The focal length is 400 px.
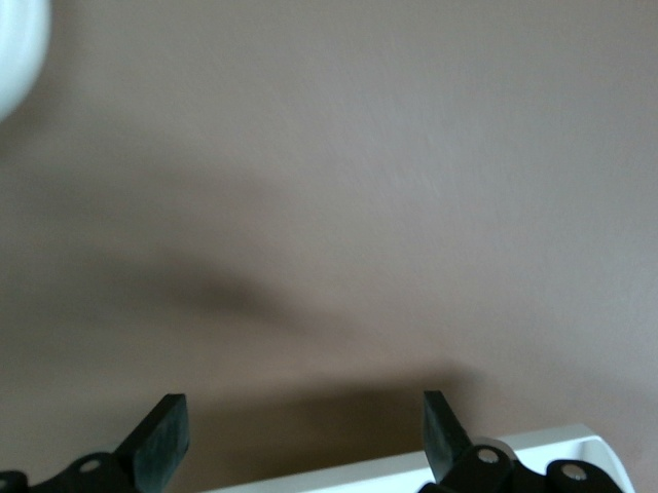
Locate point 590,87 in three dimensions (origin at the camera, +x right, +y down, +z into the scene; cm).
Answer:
(16.7, -10.5, 25.5)

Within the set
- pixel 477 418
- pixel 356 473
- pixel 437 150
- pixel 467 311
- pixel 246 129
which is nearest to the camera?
pixel 356 473

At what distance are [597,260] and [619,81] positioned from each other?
4.78 inches

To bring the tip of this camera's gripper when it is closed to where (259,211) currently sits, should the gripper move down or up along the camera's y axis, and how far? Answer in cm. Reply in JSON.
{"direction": "up", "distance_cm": 8.6}

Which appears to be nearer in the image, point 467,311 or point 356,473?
point 356,473

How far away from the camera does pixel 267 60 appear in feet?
0.720

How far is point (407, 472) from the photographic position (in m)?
0.198

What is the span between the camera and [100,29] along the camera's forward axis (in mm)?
202

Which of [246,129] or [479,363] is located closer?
[246,129]

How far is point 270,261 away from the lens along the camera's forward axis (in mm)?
247

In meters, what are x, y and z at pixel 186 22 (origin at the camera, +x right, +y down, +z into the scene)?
(-0.077, -0.121, 0.208)

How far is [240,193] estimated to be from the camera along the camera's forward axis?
0.234m

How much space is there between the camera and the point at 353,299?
0.263m

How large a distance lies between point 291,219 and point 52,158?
133 mm

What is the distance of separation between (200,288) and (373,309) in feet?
0.367

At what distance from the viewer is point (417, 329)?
27.6 centimetres

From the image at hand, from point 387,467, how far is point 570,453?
0.313 ft

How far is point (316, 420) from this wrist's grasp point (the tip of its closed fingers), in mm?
130

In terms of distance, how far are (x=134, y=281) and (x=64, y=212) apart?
5.3cm

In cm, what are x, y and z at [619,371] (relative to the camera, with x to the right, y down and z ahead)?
(23.1, 9.7, 31.7)

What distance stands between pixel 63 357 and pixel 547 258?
0.324 meters

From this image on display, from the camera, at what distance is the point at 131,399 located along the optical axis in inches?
9.99

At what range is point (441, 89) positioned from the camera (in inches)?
9.44

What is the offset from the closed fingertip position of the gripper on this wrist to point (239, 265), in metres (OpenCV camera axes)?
(-0.047, -0.053, 0.080)

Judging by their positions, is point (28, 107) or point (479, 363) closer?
point (28, 107)

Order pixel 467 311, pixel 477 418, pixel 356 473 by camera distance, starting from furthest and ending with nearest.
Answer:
1. pixel 477 418
2. pixel 467 311
3. pixel 356 473

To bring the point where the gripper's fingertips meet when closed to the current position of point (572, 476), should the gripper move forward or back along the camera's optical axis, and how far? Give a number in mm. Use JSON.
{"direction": "back", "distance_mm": 71}
